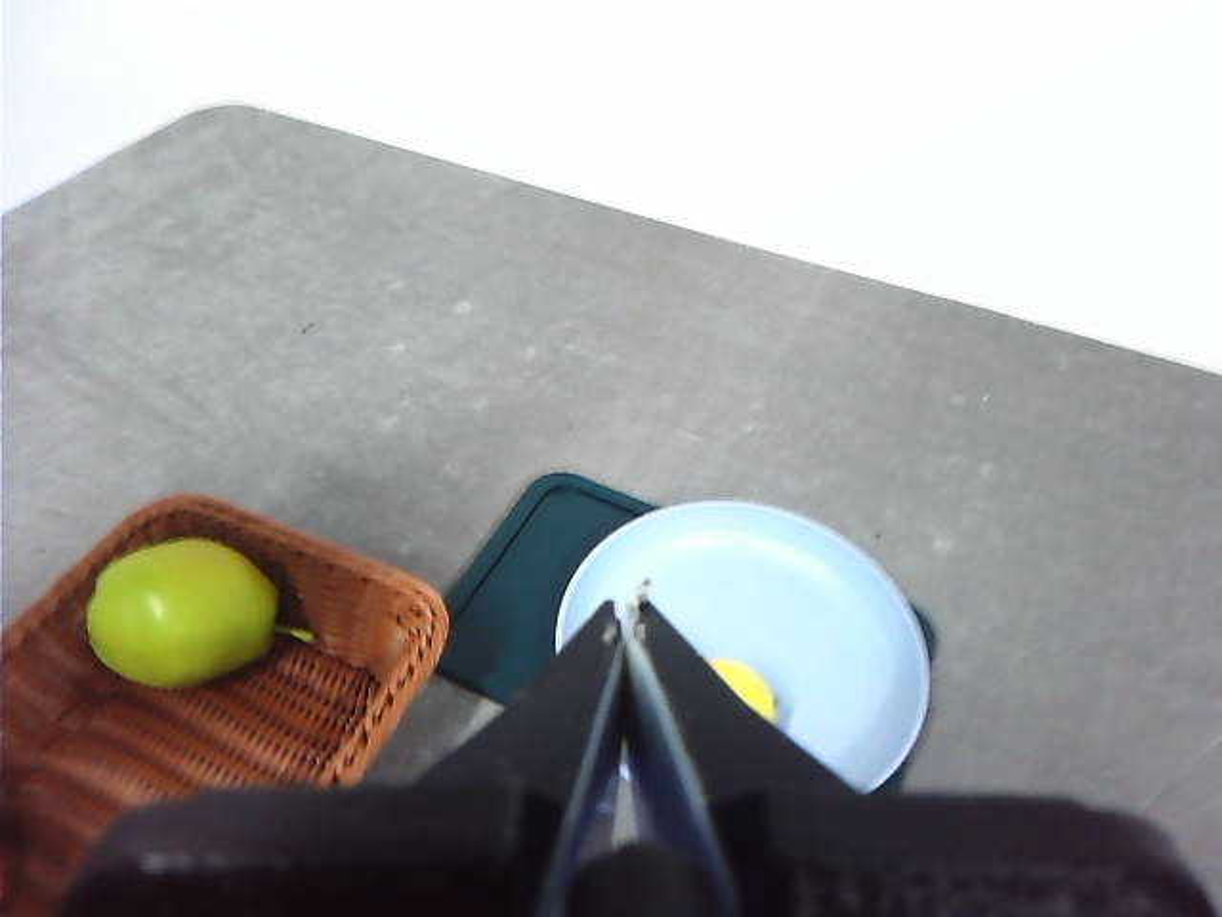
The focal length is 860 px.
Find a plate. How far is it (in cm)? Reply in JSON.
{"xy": [760, 587], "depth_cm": 50.8}
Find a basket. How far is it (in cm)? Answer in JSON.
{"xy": [96, 746], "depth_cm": 42.5}
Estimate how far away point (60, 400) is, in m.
0.605
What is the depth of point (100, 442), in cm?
58.1
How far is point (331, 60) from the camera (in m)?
0.850
